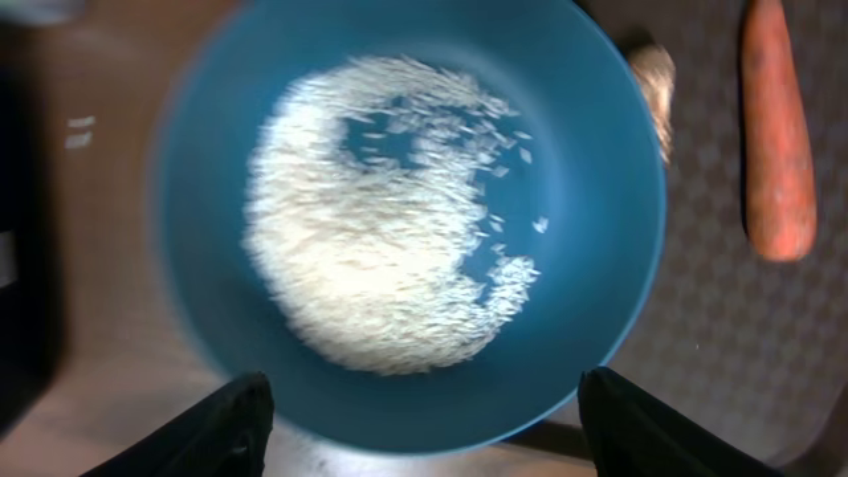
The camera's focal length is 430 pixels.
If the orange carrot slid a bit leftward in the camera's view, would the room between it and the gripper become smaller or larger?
smaller
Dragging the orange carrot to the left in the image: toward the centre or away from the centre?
toward the centre
